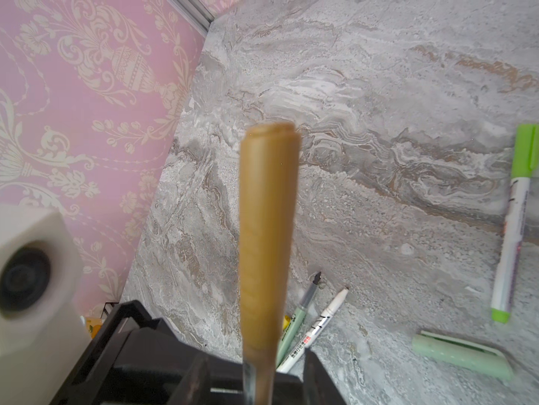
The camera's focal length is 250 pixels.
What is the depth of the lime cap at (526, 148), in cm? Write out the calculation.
Real size ≈ 3.9 cm
Endpoints: (523, 176), (530, 124)
Size in pixels = √((530 - 523)² + (176 - 124)²) = 52 px
Depth = focal length × real size / size in pixels = 250 × 3.9 / 52 = 18.8 cm
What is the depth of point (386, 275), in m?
0.240
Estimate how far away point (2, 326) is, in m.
0.067
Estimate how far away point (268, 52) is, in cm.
44.3
